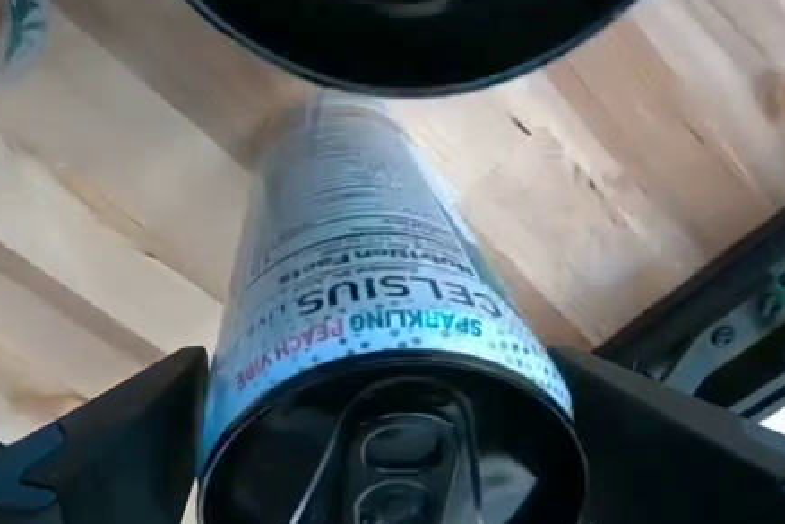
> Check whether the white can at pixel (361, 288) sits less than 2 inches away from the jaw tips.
Yes
